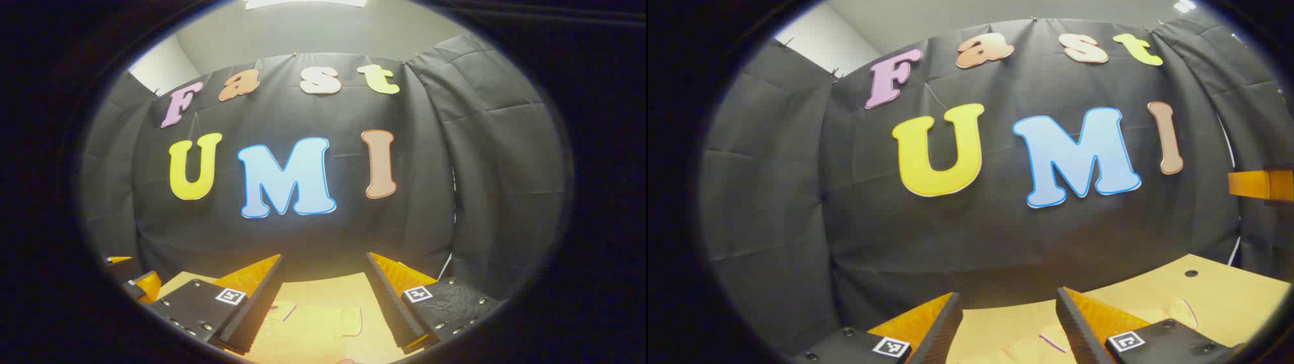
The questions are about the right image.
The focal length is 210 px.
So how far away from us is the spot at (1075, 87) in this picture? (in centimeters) 68.8 centimeters
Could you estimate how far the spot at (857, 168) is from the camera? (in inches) 33.6 inches
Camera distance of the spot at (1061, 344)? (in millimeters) 319 millimeters
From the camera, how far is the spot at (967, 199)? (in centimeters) 68.5 centimeters
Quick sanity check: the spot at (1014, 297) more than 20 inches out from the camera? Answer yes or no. yes
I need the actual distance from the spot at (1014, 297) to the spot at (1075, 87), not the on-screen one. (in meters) 0.953 meters
